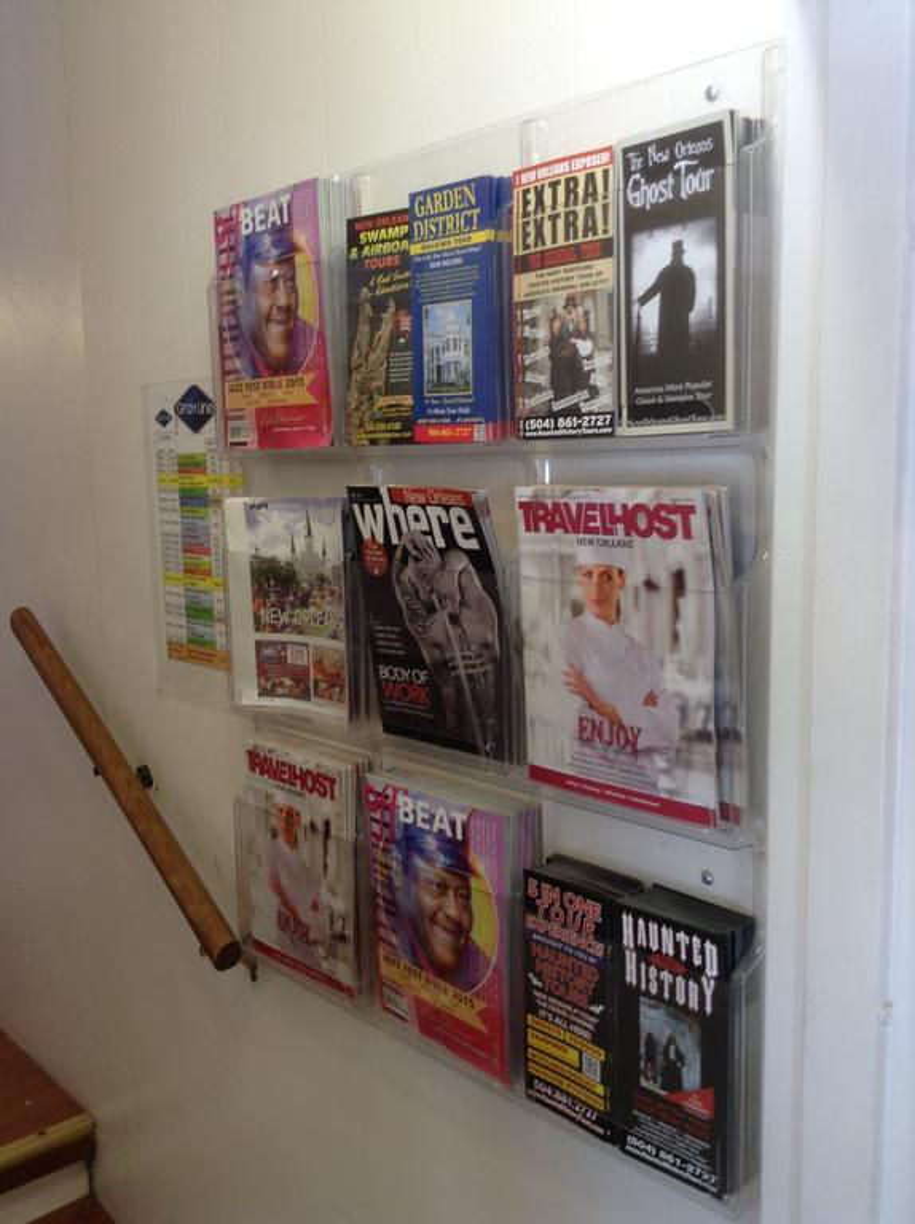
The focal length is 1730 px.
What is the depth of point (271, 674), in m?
1.695
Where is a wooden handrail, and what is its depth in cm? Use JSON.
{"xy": [128, 796], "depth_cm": 198.3}
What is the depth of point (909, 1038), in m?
1.167
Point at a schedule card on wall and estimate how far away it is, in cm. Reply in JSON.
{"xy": [192, 520], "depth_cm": 190.3}
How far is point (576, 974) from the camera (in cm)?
141.3
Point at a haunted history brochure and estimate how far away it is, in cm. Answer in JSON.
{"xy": [679, 1035], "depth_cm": 134.4}
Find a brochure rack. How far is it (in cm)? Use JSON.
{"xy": [598, 462], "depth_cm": 140.2}
